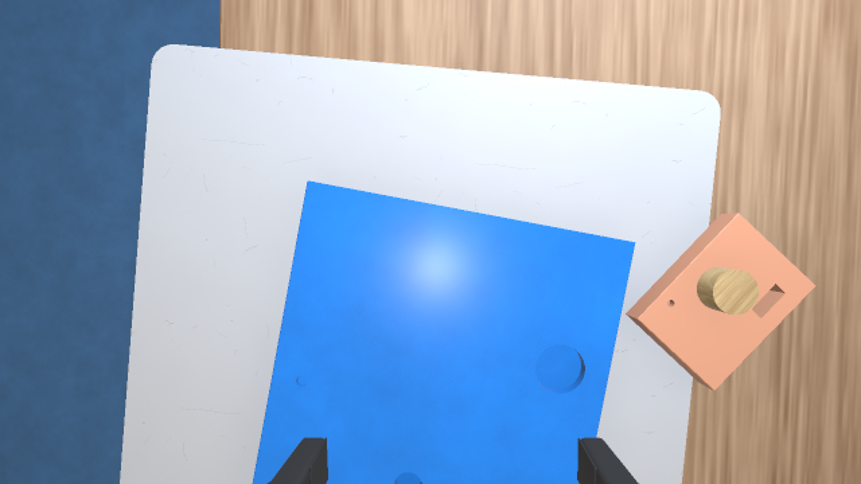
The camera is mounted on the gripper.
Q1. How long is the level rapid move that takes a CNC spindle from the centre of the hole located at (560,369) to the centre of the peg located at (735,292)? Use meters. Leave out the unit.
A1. 0.11

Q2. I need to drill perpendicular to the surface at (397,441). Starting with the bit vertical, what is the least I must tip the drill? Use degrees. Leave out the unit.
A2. 0

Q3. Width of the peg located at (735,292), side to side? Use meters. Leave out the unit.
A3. 0.03

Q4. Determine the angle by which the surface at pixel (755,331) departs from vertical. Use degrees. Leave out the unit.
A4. 90

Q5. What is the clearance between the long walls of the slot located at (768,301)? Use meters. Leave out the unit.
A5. 0.01

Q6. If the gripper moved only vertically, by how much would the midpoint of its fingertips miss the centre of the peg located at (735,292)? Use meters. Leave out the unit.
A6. 0.18

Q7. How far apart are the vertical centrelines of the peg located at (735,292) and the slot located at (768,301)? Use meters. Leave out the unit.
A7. 0.03

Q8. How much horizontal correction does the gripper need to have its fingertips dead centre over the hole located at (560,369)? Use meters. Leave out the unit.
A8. 0.07

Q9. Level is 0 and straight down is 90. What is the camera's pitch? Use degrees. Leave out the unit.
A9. 89

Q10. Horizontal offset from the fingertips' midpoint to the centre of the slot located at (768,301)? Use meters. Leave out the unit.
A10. 0.21

